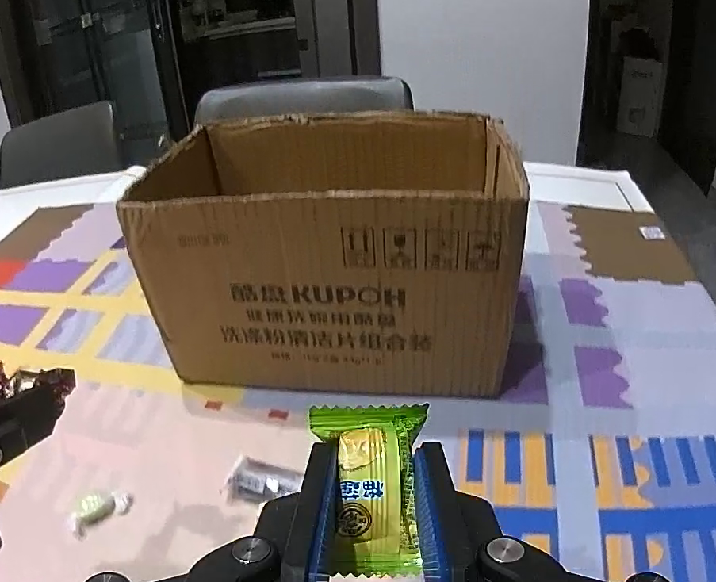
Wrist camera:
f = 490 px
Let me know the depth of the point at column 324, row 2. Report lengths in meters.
1.38 m
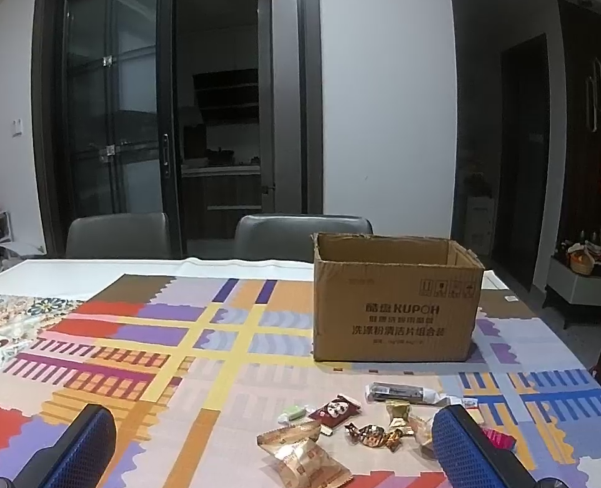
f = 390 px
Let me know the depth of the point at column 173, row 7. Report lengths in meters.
1.60 m
